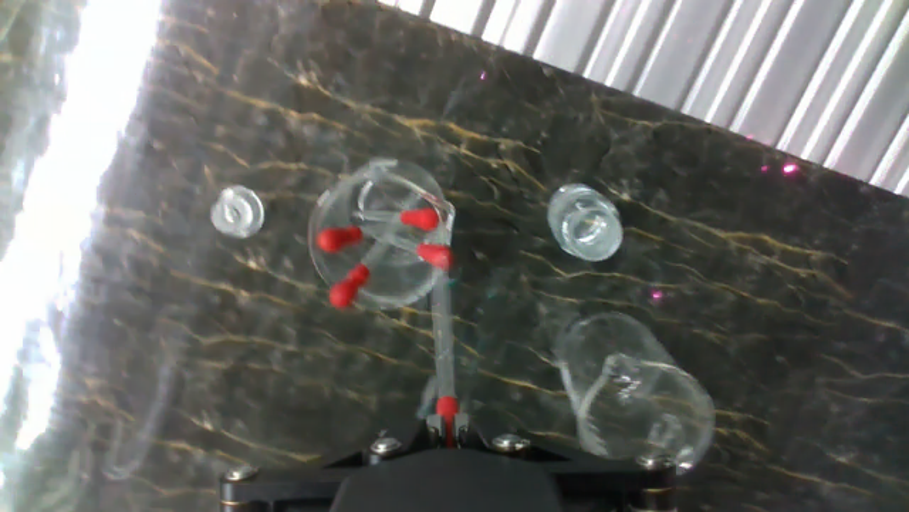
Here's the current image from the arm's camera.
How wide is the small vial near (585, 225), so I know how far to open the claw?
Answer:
45 mm
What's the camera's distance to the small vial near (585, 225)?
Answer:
437 mm
